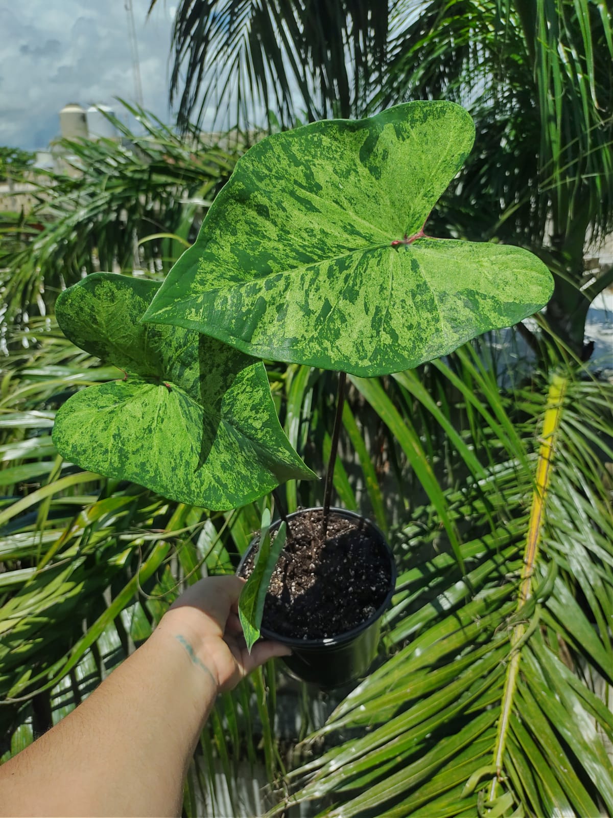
What is the depth value of the black plastic pot?

Around 57.7 centimetres.

What is the depth value of the dark green plant stem near (333, 449)?

Around 52.6 centimetres.

What is the depth value of the plastic pot rim?

Around 55.5 centimetres.

What is the depth value of point (256, 340)?

Around 33.9 centimetres.

What is the depth value of point (272, 213)?

Around 36.1 centimetres.

What is the depth value of point (495, 271)?

Around 35.4 centimetres.

How far off is point (189, 658) from whoever took this picture?

Around 53.7 centimetres.

